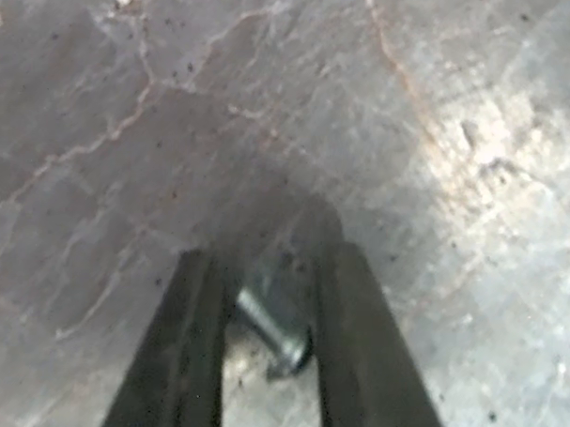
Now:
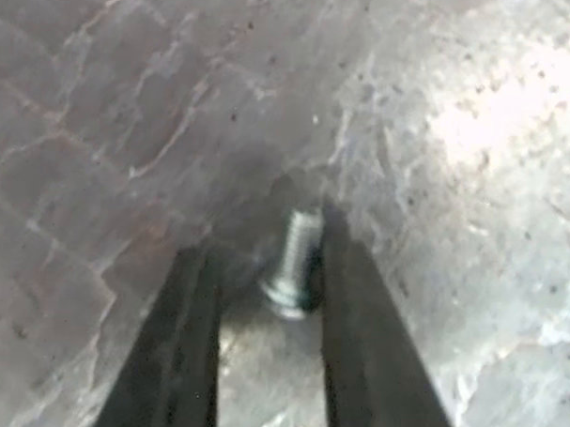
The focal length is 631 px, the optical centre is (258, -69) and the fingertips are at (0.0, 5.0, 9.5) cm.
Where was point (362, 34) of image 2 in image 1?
[282, 204]
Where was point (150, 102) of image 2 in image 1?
[77, 267]
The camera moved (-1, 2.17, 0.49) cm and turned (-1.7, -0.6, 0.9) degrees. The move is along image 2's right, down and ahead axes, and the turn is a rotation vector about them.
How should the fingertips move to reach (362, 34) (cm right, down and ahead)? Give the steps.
In image 1: (282, 204)
Lens distortion: small
With the camera's turn undone = (282, 204) rotated by (1.7, 0.6, -0.9) degrees = (292, 182)
Disparity in y = 182 - 34 = 148 px
Pixels from centre = 182 - (-69) = 251 px
Depth = (focal length * move down - pixels from centre * move ahead) / disparity = (631 * 2.17 - 251 * 0.49) / 148 = (1369.27 - 122.99) / 148 = 1246.28 / 148 = 8.4 cm
Right of the camera = (x - centre x) * depth / focal length = (362 - 258) * 8.4 / 631 = 1.4 cm
Down from the camera = (y - centre y) * depth / focal length = (34 - (-69)) * 8.4 / 631 = 1.4 cm
From the fingertips = (right, down, depth) - fingertips = (1.4, 1.4, 8.4) - (0.0, 5.0, 9.5) = (1.4, -3.6, -1.1) cm
Between the fingers? no
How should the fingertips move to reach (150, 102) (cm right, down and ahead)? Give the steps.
In image 1: (77, 267)
Lens distortion: small
With the camera's turn undone = (77, 267) rotated by (1.7, 0.6, -0.9) degrees = (92, 245)
Disparity in y = 245 - 102 = 143 px
Pixels from centre = 245 - (-69) = 314 px
Depth = (focal length * move down - pixels from centre * move ahead) / disparity = (631 * 2.17 - 314 * 0.49) / 143 = (1369.27 - 153.86) / 143 = 1215.41 / 143 = 8.5 cm
Right of the camera = (x - centre x) * depth / focal length = (150 - 258) * 8.5 / 631 = -1.5 cm
Down from the camera = (y - centre y) * depth / focal length = (102 - (-69)) * 8.5 / 631 = 2.3 cm
From the fingertips = (right, down, depth) - fingertips = (-1.5, 2.3, 8.5) - (0.0, 5.0, 9.5) = (-1.5, -2.7, -1.0) cm
Between the fingers? no
